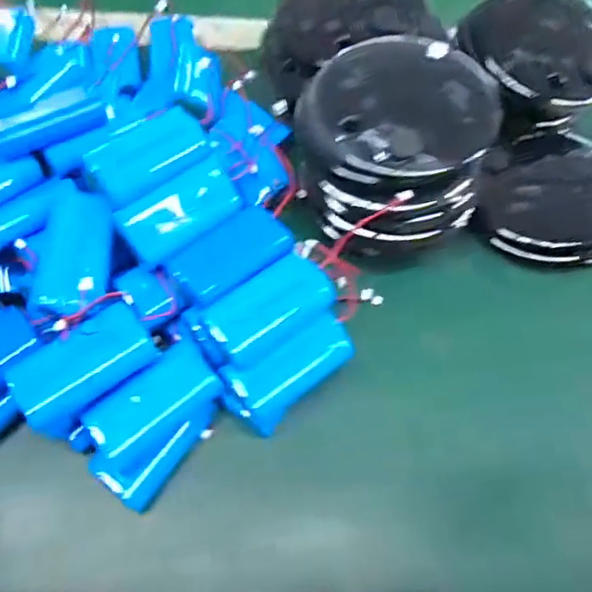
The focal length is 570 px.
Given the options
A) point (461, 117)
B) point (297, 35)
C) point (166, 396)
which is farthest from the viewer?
point (297, 35)

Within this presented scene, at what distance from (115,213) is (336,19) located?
0.206 metres

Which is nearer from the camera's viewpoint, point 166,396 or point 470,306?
point 166,396

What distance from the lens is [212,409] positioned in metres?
0.318

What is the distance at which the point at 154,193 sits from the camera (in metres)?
0.319

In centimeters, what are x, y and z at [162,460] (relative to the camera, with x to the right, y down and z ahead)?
(-6.9, 8.4, 30.0)

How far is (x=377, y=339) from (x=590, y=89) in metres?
0.224

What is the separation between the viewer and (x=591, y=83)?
402 millimetres

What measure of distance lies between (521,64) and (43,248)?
1.080 feet

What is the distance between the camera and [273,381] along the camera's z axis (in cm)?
30.7

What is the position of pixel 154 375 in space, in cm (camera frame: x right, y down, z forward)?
(-7.4, 4.1, 29.8)

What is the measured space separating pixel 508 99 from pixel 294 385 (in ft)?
0.822

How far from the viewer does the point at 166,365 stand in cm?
30.1

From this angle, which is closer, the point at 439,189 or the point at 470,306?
the point at 439,189

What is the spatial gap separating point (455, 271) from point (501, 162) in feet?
0.277

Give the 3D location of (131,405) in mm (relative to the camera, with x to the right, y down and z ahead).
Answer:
(-83, 55, 289)

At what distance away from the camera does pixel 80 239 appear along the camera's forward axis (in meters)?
0.302

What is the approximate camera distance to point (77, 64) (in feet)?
1.186

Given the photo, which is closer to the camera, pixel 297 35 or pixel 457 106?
pixel 457 106

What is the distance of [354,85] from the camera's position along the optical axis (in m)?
0.330

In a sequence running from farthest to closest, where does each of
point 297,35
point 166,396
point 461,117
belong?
point 297,35
point 461,117
point 166,396

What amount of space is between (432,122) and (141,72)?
23.8cm

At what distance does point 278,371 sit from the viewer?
30.9 centimetres
